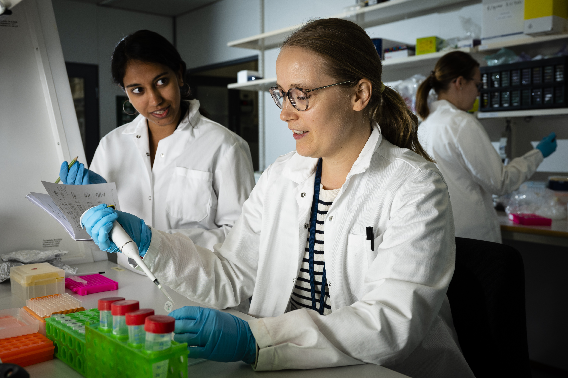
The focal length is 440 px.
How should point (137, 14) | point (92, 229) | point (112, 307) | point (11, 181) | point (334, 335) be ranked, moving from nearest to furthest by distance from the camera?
point (112, 307)
point (334, 335)
point (92, 229)
point (11, 181)
point (137, 14)

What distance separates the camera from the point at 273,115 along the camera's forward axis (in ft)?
15.1

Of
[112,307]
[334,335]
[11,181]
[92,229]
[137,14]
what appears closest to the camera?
[112,307]

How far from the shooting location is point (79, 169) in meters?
1.52

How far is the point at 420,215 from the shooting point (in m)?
0.98

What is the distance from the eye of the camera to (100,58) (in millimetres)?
5398

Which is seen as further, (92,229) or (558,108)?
(558,108)

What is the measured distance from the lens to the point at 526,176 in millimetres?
2389

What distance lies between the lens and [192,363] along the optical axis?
2.80 ft

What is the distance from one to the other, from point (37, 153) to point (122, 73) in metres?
0.46

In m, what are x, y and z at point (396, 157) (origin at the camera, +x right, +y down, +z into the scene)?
(0.29, -0.08, 1.12)

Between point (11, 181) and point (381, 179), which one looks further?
point (11, 181)

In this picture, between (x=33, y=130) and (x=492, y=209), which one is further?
(x=492, y=209)

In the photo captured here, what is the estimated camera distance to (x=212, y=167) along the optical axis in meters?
1.70

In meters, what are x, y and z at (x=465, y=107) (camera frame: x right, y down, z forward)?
(1.01, -0.46, 2.48)

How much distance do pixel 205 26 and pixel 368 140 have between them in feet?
15.9

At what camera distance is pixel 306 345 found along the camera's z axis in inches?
33.2

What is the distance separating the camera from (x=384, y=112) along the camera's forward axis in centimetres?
125

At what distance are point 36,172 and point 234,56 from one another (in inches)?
148

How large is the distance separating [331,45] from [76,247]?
4.07 ft

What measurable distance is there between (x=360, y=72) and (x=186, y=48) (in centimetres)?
513

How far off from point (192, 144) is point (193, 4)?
14.1 feet

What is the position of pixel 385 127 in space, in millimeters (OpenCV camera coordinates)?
(287, -175, 1255)
